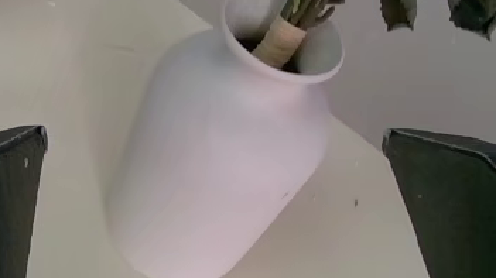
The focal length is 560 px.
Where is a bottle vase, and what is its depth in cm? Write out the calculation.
Position in the image: (215, 160)
Edge pixels: (147, 84), (296, 192)
Apparent span = √((296 - 147)² + (192 - 84)²) = 184 px
Real span ≈ 7.2 cm
Depth = focal length × real span / apparent span = 560 × 7.2 / 184 = 21.9 cm
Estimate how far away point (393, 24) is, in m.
0.168
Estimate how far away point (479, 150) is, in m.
0.078
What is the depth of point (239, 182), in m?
0.209
